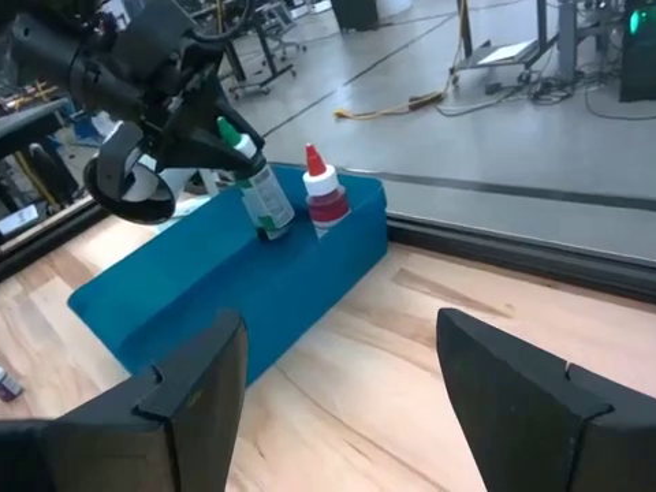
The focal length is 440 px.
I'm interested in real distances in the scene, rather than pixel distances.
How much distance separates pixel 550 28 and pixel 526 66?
0.290 m

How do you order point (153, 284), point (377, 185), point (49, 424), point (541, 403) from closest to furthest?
point (49, 424) → point (541, 403) → point (377, 185) → point (153, 284)

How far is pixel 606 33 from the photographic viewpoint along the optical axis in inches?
104.53

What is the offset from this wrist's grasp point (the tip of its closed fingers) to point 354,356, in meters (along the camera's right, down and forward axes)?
(0.015, 0.062, 0.220)

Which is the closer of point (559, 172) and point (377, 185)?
point (377, 185)

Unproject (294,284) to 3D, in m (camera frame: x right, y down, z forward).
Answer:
(-0.026, 0.029, 0.333)

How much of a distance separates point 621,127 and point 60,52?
2.489 metres

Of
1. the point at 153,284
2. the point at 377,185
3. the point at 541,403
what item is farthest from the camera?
the point at 153,284

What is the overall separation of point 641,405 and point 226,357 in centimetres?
6.5

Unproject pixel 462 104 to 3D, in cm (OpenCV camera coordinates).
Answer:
(89.4, -94.7, 302.8)

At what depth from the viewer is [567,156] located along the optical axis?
2.134 m

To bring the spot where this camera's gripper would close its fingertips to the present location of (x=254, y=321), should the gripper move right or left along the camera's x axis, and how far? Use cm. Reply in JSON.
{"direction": "left", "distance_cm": 5.6}

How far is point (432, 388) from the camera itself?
0.948 feet

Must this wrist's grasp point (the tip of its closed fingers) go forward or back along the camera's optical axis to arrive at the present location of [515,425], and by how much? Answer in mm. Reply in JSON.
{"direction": "back", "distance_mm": 34}

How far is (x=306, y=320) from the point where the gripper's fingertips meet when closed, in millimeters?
252

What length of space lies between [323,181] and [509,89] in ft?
9.989

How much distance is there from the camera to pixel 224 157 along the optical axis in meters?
0.376

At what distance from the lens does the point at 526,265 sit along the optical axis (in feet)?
1.155

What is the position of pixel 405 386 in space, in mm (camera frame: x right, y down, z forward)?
(50, 93, 296)

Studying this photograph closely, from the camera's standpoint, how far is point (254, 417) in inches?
12.10

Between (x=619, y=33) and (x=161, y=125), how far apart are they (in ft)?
9.436

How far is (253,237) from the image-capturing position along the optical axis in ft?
1.673

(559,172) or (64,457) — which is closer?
(64,457)

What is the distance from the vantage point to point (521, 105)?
2.738 m

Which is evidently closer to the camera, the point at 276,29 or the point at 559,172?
the point at 559,172

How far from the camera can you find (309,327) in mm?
362

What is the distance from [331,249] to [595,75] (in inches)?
122.29
